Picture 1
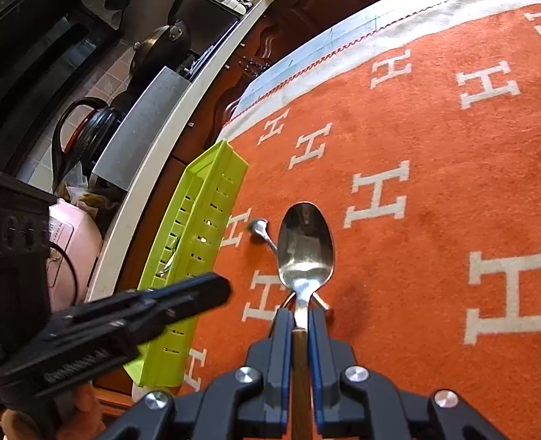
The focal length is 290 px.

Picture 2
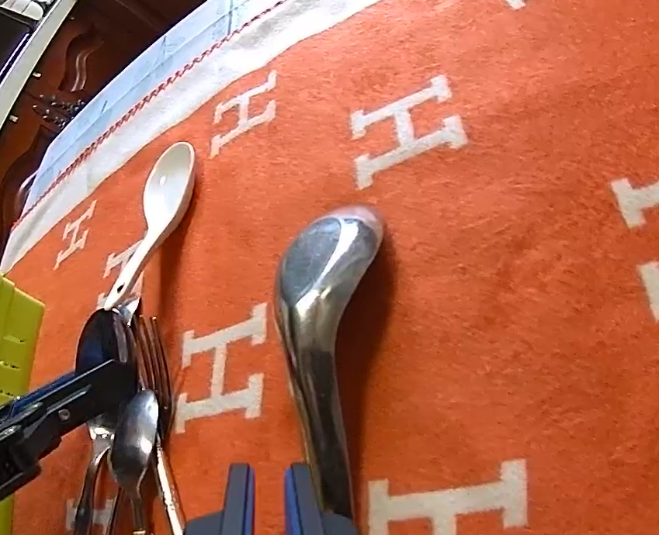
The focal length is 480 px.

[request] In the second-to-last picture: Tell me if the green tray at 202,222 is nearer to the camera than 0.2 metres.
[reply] nope
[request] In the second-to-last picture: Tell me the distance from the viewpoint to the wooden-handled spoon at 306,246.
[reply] The photo places the wooden-handled spoon at 306,246 at a depth of 0.136 metres.
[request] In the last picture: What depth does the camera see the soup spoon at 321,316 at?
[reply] In camera coordinates, the soup spoon at 321,316 has a depth of 0.134 metres.
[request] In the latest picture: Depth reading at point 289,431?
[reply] From where the picture was taken, point 289,431 is about 0.147 metres away.
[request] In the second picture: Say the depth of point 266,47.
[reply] Relative to the camera, point 266,47 sits at a depth of 0.277 metres.
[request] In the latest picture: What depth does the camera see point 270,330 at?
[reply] Looking through the camera, point 270,330 is about 0.172 metres away.
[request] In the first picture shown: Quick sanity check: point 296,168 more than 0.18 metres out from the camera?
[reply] yep
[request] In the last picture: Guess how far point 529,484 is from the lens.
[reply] The z-distance from the camera to point 529,484 is 0.101 metres.
